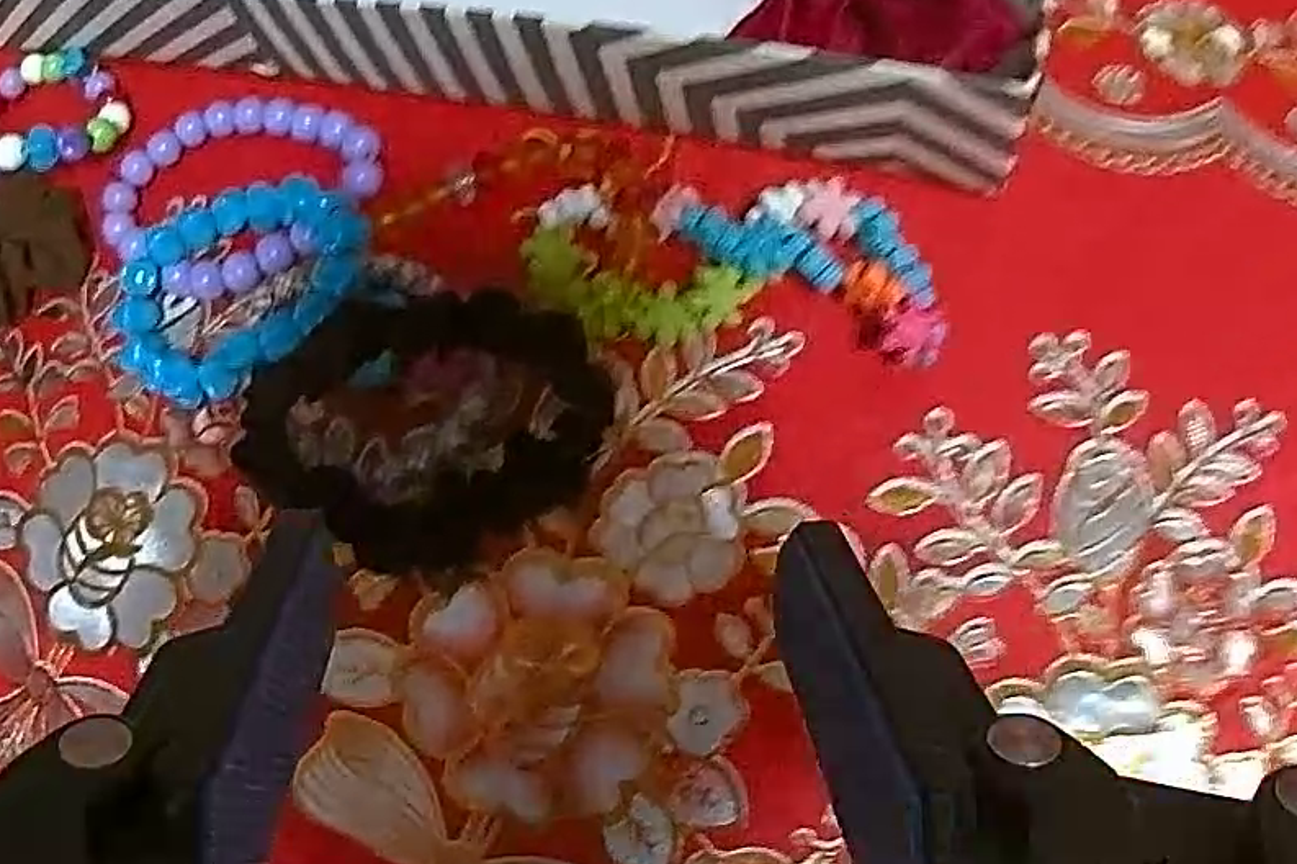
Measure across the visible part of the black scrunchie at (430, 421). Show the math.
True size ≈ 5.6 cm
Edges: (335, 308), (521, 534)
Size in the image = sqrt((521 - 335)^2 + (534 - 308)^2) = 293 px
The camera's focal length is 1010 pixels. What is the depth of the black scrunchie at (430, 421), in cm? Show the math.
Distance from the camera = focal length * true size / size in the image = 1010 * 5.6 / 293 = 19.3 cm
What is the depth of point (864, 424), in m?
0.184
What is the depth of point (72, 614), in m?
0.201
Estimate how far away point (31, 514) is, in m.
0.215
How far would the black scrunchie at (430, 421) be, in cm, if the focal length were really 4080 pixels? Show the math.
Distance from the camera = focal length * true size / size in the image = 4080 * 5.6 / 293 = 78.0 cm
